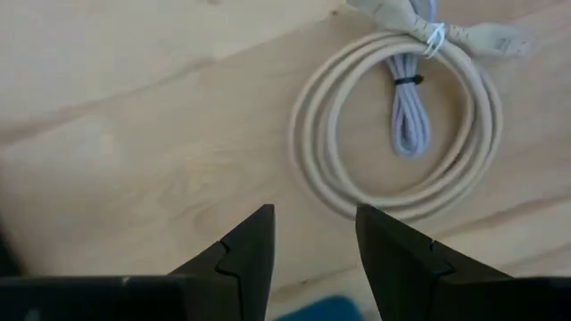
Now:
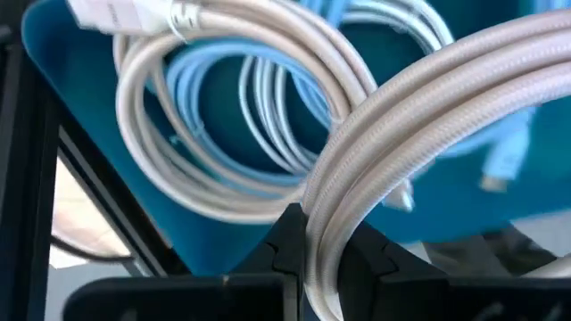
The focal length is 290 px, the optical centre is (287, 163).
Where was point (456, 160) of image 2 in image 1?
out of view
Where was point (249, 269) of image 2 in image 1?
on the gripper
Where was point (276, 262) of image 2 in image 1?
on the gripper
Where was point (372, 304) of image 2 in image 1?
on the gripper
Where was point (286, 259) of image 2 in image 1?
on the gripper
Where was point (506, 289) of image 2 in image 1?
on the gripper
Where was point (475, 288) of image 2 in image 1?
on the gripper
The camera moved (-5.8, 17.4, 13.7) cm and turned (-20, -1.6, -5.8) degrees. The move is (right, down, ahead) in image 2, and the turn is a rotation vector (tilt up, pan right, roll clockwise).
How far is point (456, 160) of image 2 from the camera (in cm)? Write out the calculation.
In image 1: out of view, so can't triangulate
Estimated depth ≈ 19.3 cm
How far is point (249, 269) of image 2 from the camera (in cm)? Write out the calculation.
In image 1: it moves with the camera, so can't triangulate
Estimated depth ≈ 6.0 cm
